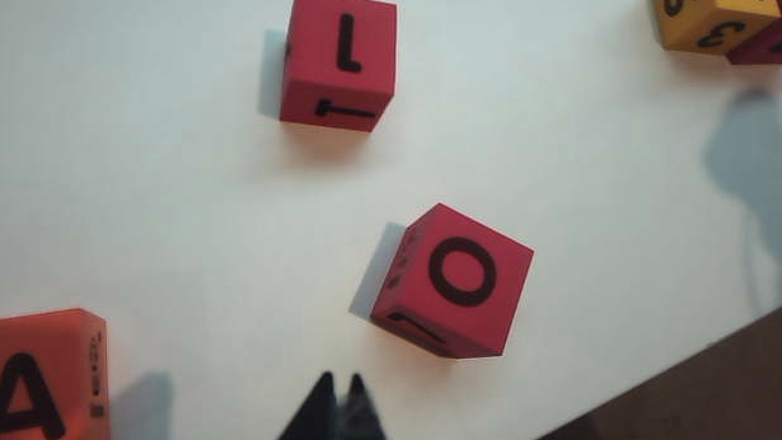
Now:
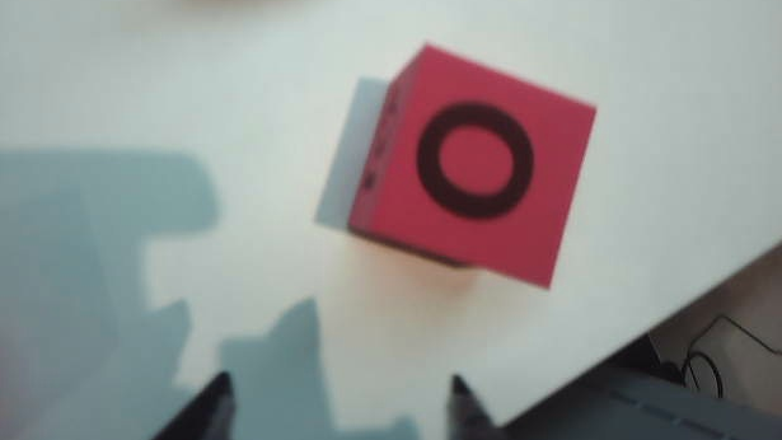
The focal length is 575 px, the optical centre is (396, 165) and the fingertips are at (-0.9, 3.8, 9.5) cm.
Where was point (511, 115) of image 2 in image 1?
[484, 248]
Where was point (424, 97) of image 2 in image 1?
[434, 232]
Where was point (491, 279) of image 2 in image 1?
[463, 364]
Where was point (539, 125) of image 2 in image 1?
[500, 256]
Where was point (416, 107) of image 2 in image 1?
[429, 237]
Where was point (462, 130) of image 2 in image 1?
[456, 253]
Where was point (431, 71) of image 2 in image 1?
[440, 218]
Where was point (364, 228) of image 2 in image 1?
[387, 310]
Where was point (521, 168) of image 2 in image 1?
[489, 279]
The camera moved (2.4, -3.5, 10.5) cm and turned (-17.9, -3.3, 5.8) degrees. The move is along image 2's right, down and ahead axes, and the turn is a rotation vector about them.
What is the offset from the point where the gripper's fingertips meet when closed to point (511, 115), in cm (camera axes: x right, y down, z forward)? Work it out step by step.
In image 1: (484, 248)
Lens distortion: small
Corrected for the turn = (484, 248) rotated by (17.9, 3.3, -5.8) degrees = (518, 56)
Disparity in y = 56 − 115 = -59 px
Pixels from centre = 56 − 165 = -109 px
Depth = (focal length × move down − pixels from centre × move ahead) / disparity = (575 × (-3.5) − (-109) × 10.5) / (-59) = (-2012.5 − (-1144.5)) / (-59) = -868 / (-59) = 14.7 cm
Right of the camera = (x − centre x) × depth / focal length = (511 − 396) × 14.7 / 575 = 2.9 cm
Down from the camera = (y − centre y) × depth / focal length = (115 − 165) × 14.7 / 575 = -1.3 cm
Offset = (right, down, depth) − fingertips = (2.9, -1.3, 14.7) − (-0.9, 3.8, 9.5) = (3.8, -5.1, 5.2) cm
Between the fingers? no
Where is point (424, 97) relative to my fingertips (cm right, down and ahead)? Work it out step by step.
In image 1: (434, 232)
Lens distortion: small
Corrected for the turn = (434, 232) rotated by (17.9, 3.3, -5.8) degrees = (466, 45)
Disparity in y = 45 − 97 = -52 px
Pixels from centre = 45 − 165 = -120 px
Depth = (focal length × move down − pixels from centre × move ahead) / disparity = (575 × (-3.5) − (-120) × 10.5) / (-52) = (-2012.5 − (-1260)) / (-52) = -752.5 / (-52) = 14.5 cm
Right of the camera = (x − centre x) × depth / focal length = (424 − 396) × 14.5 / 575 = 0.7 cm
Down from the camera = (y − centre y) × depth / focal length = (97 − 165) × 14.5 / 575 = -1.7 cm
Offset = (right, down, depth) − fingertips = (0.7, -1.7, 14.5) − (-0.9, 3.8, 9.5) = (1.6, -5.5, 5.0) cm
Between the fingers? no
